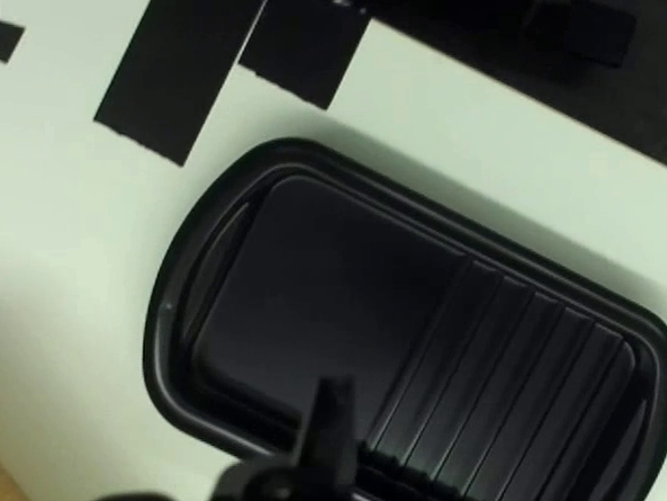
The width across the black tray works out to 0.14 metres.
The distance from the camera to the black tray comes out to 0.41 metres.
